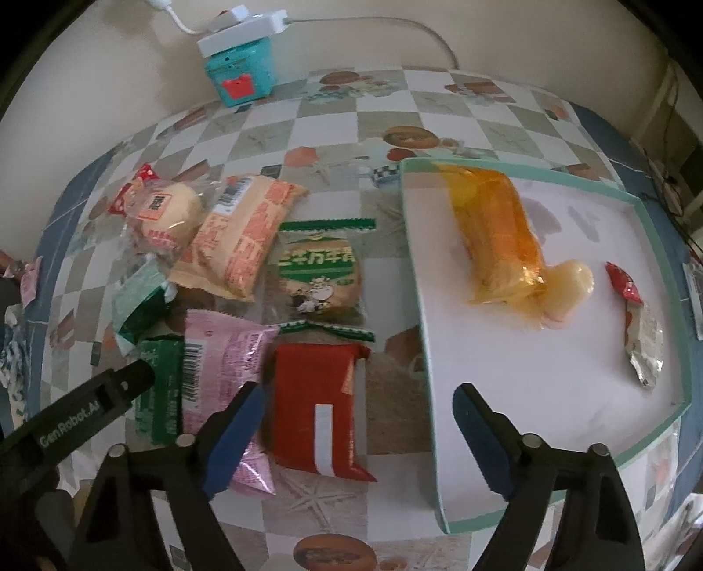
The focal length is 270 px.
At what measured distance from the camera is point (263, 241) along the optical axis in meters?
0.163

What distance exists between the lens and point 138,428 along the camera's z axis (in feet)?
0.402

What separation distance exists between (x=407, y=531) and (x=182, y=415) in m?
0.148

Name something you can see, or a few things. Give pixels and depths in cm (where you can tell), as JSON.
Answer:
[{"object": "pink packet", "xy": [220, 352], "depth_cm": 12.6}, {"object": "red packet", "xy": [321, 404], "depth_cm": 12.5}, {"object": "round bun", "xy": [172, 211], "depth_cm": 15.9}, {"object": "small red-and-silver sachet", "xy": [642, 334]}, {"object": "orange packet", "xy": [497, 229], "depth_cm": 12.6}, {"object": "green-rimmed tray", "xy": [586, 381]}]

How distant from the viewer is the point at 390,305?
0.166 m

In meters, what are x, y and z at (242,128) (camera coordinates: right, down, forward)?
(-0.132, -0.210, 0.242)

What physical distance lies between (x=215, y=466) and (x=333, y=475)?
0.077 meters

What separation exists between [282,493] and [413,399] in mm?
100

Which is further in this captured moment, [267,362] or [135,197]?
[135,197]

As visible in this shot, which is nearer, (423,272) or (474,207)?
(474,207)

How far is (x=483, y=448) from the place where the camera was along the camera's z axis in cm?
7.5

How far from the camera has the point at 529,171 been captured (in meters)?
0.167

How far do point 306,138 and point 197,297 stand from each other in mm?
178

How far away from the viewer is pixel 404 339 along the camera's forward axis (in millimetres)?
159

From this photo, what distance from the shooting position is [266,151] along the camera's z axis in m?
0.220

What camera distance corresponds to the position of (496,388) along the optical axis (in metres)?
0.143

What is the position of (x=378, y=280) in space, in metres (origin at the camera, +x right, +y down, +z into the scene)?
(0.014, -0.019, 0.171)

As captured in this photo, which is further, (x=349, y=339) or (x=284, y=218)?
(x=284, y=218)
